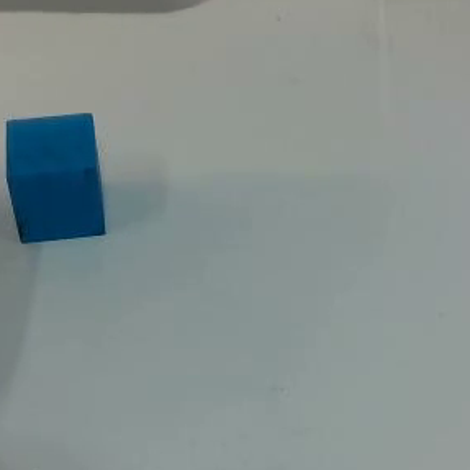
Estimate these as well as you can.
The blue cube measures 1.9 in across.
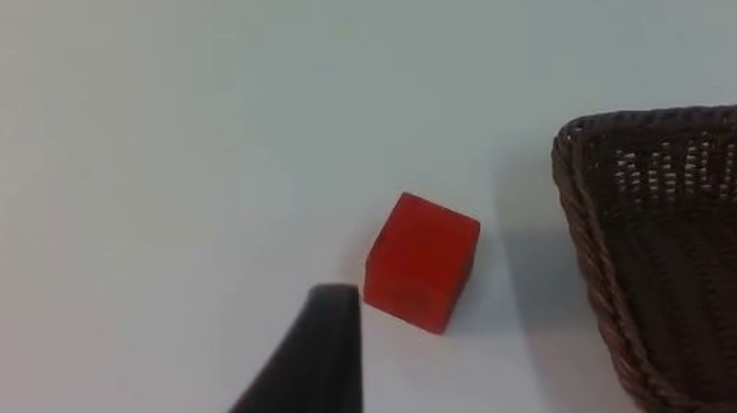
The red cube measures 2.1 in across.
